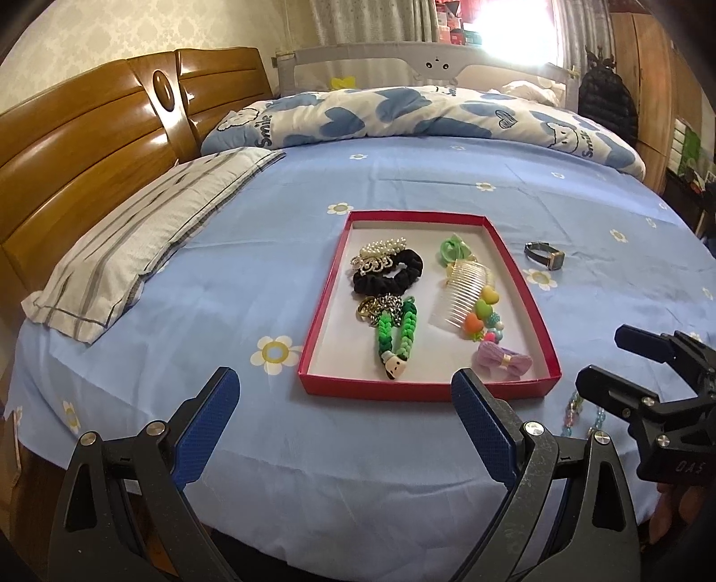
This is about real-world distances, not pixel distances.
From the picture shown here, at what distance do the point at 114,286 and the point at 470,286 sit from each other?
1.574 feet

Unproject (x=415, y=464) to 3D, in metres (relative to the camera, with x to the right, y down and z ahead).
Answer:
(0.049, 0.117, 0.160)

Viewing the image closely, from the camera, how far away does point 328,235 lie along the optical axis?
401 millimetres

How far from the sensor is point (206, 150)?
781mm

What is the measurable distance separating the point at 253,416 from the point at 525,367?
0.747 feet

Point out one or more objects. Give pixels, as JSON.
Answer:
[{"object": "pastel glass-bead bracelet", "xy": [581, 414]}]

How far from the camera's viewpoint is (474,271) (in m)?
0.265

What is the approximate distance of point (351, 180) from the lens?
558 mm

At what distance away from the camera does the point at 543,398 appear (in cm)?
17.6

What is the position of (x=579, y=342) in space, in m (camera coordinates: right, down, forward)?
(0.247, 0.050, 0.210)

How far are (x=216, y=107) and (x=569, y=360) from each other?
4.746 feet

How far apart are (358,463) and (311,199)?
1.502 feet

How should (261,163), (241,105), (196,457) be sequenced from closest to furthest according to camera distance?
(196,457), (261,163), (241,105)

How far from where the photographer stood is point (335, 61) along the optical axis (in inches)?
48.57

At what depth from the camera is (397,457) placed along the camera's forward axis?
0.546 feet

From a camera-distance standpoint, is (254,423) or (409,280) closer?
(254,423)

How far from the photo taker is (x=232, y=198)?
57.3cm
